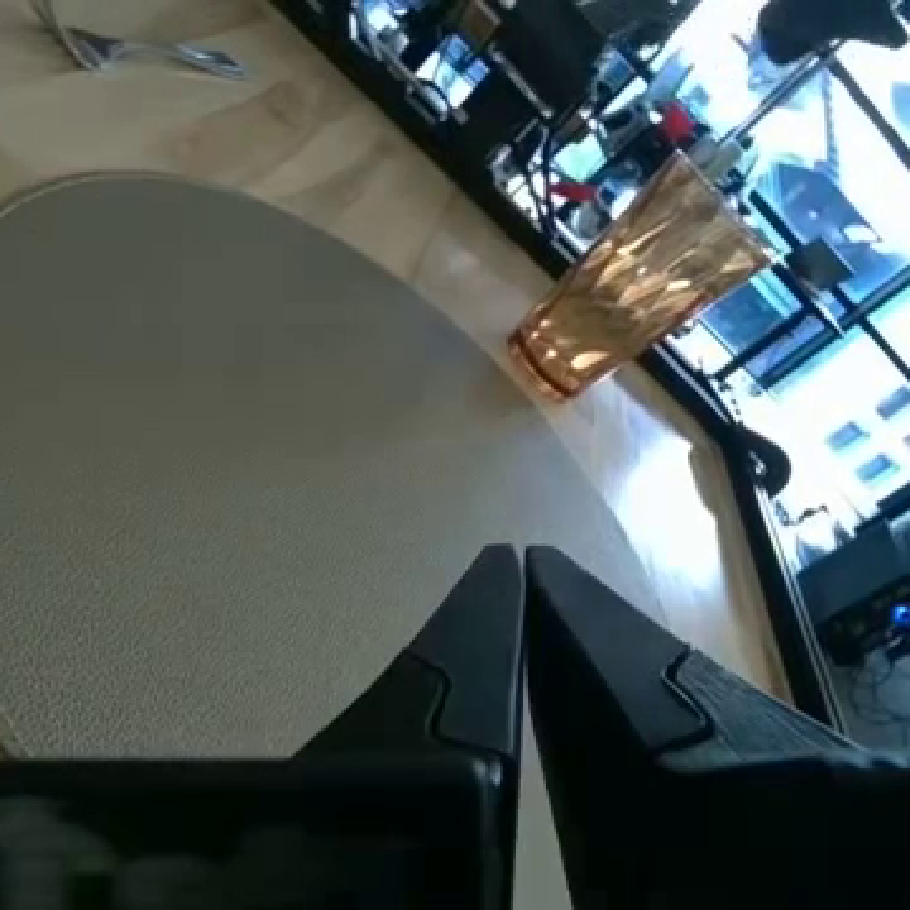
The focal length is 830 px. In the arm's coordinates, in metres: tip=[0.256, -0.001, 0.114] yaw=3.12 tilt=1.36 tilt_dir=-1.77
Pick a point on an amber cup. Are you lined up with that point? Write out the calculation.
Amber cup: at (643, 281)
Where the gripper would land, going straight down: below the image
Offset right in the image ≈ 0.159 m
Offset up in the image ≈ 0.384 m
Image right, in the arm's axes = (cos(yaw), sin(yaw)) = (cos(3.12), sin(3.12)) = (-1.000, 0.022)
Image up, in the arm's axes = (-sin(yaw), cos(yaw)) = (-0.022, -1.000)
Move = offset right * image right + offset up * image up = 0.159 * (-1.000, 0.022) + 0.384 * (-0.022, -1.000) = (-0.167, -0.381) m
New position = tip + move = (0.256, -0.001) + (-0.167, -0.381) = (0.089, -0.382) m
Distance to move = sqrt((-0.167)^2 + (-0.381)^2) = 0.416 m
Lined up (within 0.02 m)? 0.416 >= 0.02, so no
